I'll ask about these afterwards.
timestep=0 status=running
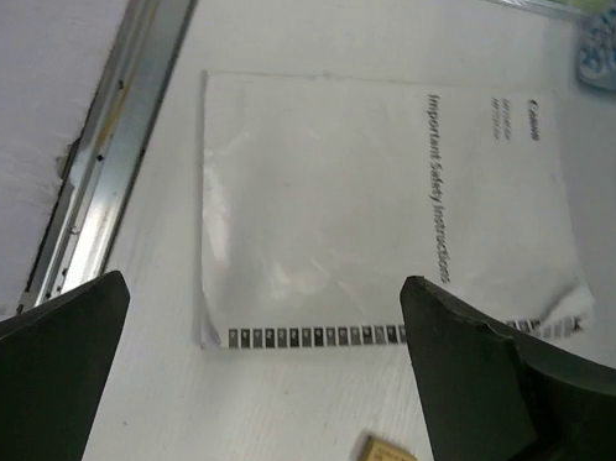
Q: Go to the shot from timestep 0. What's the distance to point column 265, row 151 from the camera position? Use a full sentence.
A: Point column 265, row 151 appears at a camera distance of 12.7 inches.
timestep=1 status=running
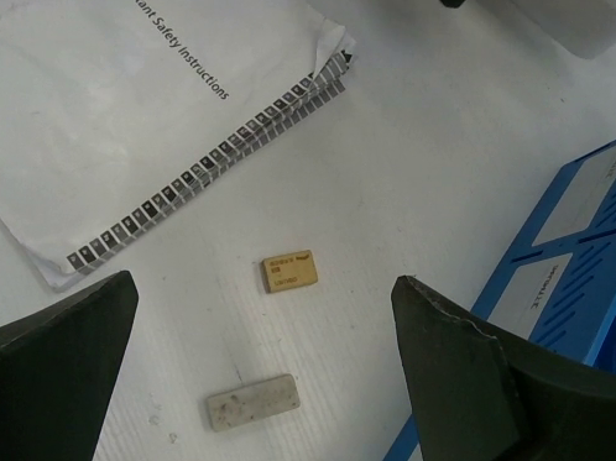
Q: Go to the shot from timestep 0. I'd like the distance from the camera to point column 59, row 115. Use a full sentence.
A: The estimated depth of point column 59, row 115 from the camera is 11.9 inches.
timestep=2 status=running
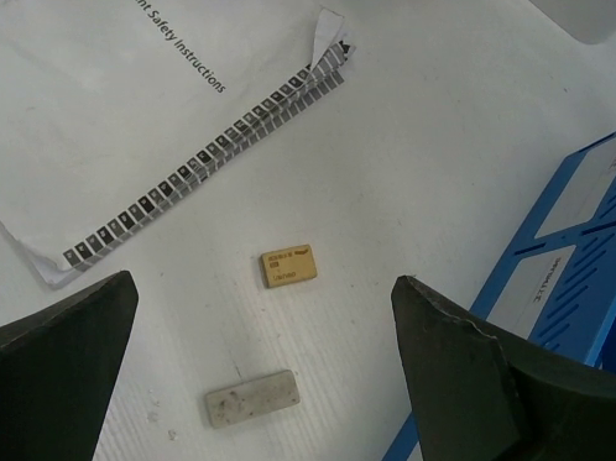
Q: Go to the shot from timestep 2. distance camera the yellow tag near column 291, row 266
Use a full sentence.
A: From the lens, the yellow tag near column 291, row 266 is about 12.2 inches away.
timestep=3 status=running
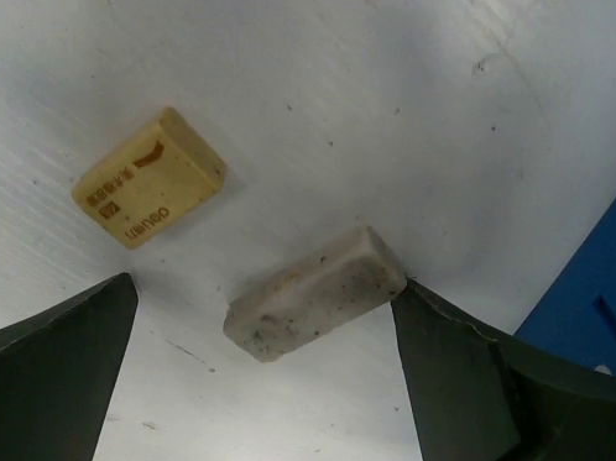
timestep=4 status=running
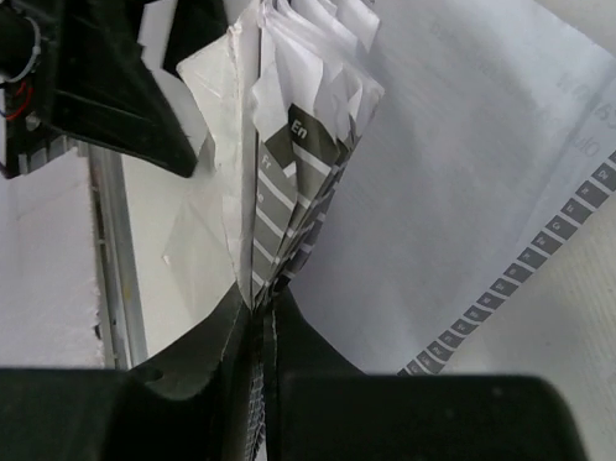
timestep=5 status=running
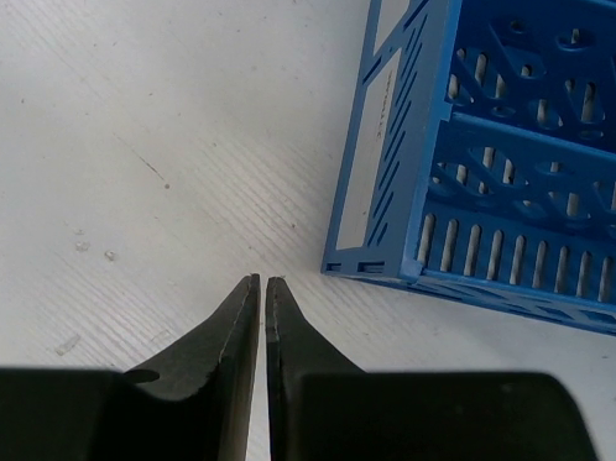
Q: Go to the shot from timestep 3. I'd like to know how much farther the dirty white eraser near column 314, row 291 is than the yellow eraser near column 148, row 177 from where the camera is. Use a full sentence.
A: Taking the yellow eraser near column 148, row 177 as the reference, the dirty white eraser near column 314, row 291 is farther away by 1.0 inches.
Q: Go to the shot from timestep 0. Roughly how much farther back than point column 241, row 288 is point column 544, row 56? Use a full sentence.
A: Relative to the camera, point column 544, row 56 is deeper than point column 241, row 288 by 2.8 inches.
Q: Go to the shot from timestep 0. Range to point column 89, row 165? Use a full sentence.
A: Point column 89, row 165 is at a depth of 12.2 inches.
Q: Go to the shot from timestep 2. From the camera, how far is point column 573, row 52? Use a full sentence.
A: Measured from the camera, point column 573, row 52 is 16.4 inches away.
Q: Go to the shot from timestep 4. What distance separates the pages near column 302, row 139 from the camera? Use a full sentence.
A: The z-distance from the camera to the pages near column 302, row 139 is 4.2 inches.
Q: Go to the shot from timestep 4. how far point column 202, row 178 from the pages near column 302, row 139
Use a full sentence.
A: distance from point column 202, row 178 to the pages near column 302, row 139 is roughly 9.8 inches
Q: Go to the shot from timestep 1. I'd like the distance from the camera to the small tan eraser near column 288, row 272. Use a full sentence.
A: In camera coordinates, the small tan eraser near column 288, row 272 has a depth of 12.3 inches.
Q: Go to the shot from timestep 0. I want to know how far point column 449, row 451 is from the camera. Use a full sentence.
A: In camera coordinates, point column 449, row 451 has a depth of 4.4 inches.
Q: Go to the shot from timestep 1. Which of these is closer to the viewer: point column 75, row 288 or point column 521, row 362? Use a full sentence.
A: Looking at point column 75, row 288 and point column 521, row 362, the camera sits closer to point column 521, row 362.
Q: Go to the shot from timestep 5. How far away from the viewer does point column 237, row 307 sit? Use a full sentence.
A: Along the camera's viewing axis, point column 237, row 307 is 4.4 inches out.
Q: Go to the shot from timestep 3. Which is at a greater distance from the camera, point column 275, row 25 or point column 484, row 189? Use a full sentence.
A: Between point column 275, row 25 and point column 484, row 189, the greater distance from the camera belongs to point column 484, row 189.
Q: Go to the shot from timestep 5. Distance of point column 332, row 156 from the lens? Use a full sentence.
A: Point column 332, row 156 lies at roughly 11.0 inches from the camera.
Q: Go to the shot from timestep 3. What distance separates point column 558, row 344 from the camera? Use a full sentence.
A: The camera depth at point column 558, row 344 is 5.6 inches.
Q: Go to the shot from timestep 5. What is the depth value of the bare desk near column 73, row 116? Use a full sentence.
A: The distance between the lens and the bare desk near column 73, row 116 is 10.1 inches.
